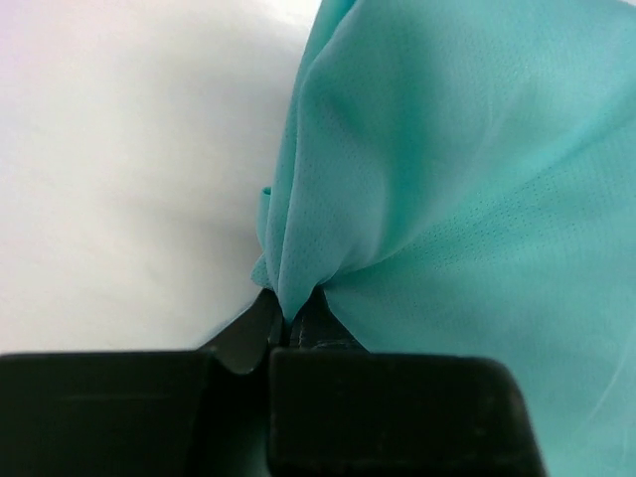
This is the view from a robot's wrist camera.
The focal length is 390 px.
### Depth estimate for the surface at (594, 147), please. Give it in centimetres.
~13.5 centimetres

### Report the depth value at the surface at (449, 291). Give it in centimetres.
~14.8 centimetres

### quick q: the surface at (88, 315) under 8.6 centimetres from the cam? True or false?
false

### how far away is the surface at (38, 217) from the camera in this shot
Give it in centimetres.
~17.2 centimetres

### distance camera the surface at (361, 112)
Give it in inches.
~4.8 inches

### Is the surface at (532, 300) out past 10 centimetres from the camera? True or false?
true

